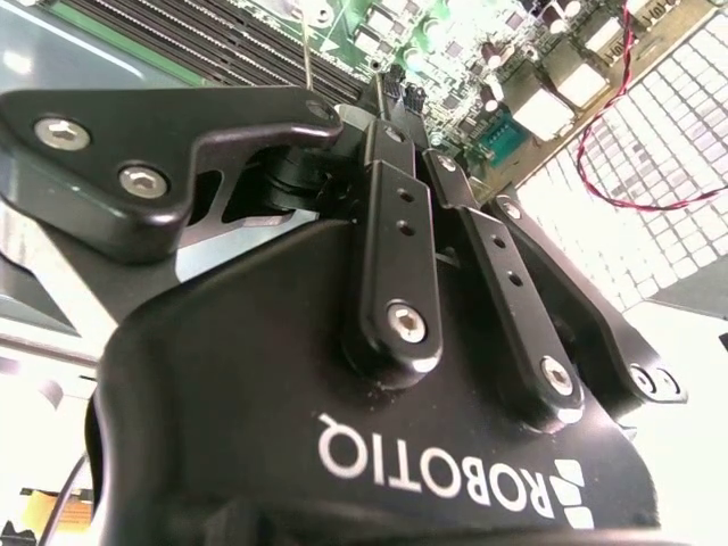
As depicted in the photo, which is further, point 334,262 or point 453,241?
point 453,241

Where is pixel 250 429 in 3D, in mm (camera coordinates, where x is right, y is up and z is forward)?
(-14, -20, 57)

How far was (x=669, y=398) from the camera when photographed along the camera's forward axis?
96 mm

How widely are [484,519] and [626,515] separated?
3.0 cm

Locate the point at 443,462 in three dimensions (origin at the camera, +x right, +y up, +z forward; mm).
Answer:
(12, -28, 65)

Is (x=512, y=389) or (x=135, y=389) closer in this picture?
(x=135, y=389)

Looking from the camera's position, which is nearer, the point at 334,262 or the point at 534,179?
the point at 334,262

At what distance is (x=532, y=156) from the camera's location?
0.218 meters

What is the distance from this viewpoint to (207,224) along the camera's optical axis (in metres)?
0.107

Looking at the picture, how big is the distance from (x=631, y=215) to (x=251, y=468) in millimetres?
160

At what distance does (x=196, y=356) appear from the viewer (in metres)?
0.061

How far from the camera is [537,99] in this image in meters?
0.194

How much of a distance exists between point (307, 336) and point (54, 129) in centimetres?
5.5

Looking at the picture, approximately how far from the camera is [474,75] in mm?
214

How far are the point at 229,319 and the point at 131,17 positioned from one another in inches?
7.45

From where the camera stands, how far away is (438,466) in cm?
6.5

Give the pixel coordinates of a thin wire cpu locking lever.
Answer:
(306, 52)

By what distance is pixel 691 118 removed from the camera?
0.156 meters
